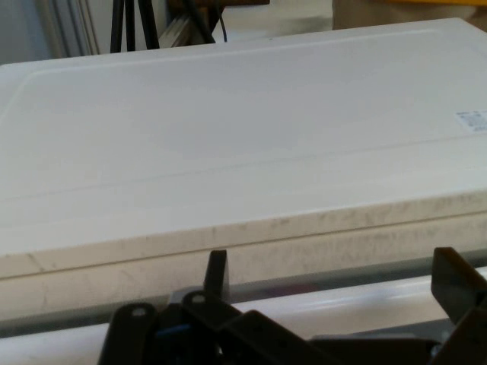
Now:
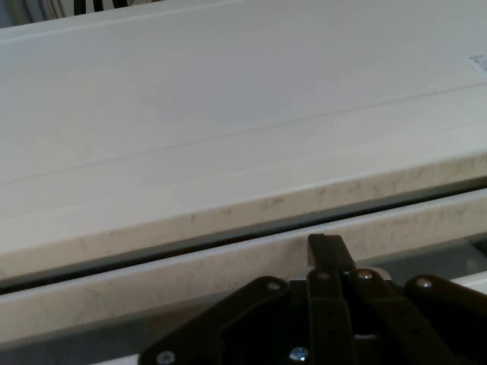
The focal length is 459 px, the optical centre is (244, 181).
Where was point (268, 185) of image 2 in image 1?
[278, 208]
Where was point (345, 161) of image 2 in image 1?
[343, 193]
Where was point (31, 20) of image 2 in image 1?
[68, 52]
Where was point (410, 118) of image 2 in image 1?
[401, 161]
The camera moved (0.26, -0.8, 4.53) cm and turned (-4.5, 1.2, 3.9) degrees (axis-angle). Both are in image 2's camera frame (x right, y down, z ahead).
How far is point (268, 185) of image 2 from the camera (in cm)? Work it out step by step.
In image 1: (278, 208)
Lens distortion: small
With the camera's turn undone = (278, 208) rotated by (4.5, -1.2, -3.9) degrees = (269, 170)
Parallax in y = 170 - 185 = -15 px
Pixels from centre = 170 - 181 = -11 px
Depth = (focal length * move down - pixels from centre * move ahead) / parallax = (459 * (-0.8) - (-11) * 4.53) / (-15) = (-367.2 - (-49.83)) / (-15) = -317.37 / (-15) = 21.2 cm
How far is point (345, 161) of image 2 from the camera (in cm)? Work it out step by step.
In image 1: (343, 193)
Lens distortion: small
With the camera's turn undone = (343, 193) rotated by (4.5, -1.2, -3.9) degrees = (332, 151)
Parallax in x = 332 - 345 = -13 px
Pixels from centre = 332 - 244 = 88 px
Depth = (focal length * move right - pixels from centre * move ahead) / parallax = (459 * 0.26 - 88 * 4.53) / (-13) = (119.34 - 398.64) / (-13) = -279.3 / (-13) = 21.5 cm
